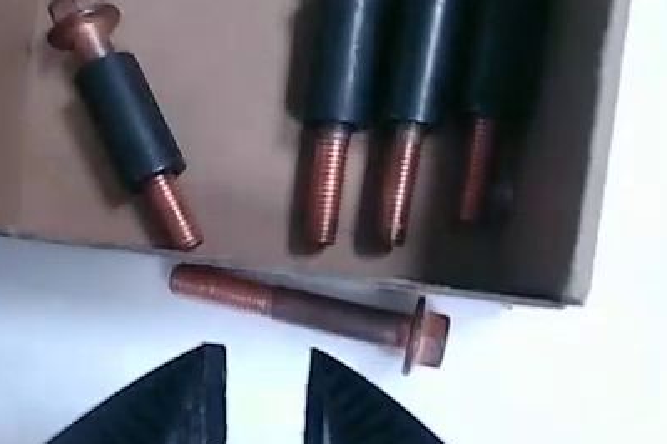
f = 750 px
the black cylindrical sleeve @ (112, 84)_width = 1.6cm
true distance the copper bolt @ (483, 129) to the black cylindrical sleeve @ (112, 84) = 9.3cm
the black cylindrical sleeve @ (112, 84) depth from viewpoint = 19.0cm
